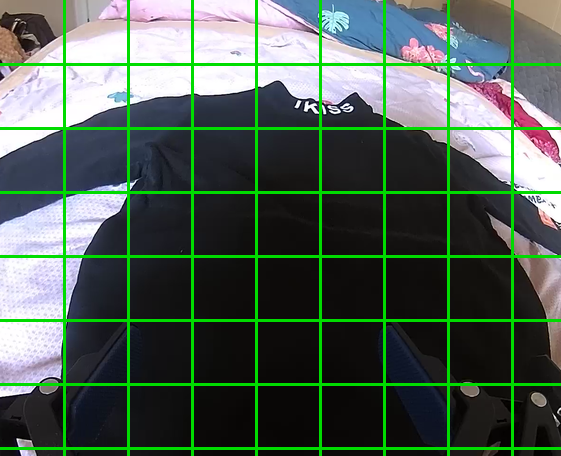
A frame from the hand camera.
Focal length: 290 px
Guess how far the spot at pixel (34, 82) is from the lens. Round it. Approx. 0.38 m.
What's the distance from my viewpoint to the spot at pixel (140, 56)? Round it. Approx. 0.46 m.
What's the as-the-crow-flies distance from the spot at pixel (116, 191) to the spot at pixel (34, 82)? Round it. Approx. 0.47 m.
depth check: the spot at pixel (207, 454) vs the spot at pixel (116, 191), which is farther The spot at pixel (116, 191).
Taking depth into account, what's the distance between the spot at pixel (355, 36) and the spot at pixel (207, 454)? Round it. Approx. 1.13 m.
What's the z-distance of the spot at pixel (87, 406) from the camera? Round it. Approx. 0.06 m.
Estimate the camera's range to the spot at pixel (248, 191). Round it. Approx. 0.25 m.
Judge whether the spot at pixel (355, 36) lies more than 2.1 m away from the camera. No.
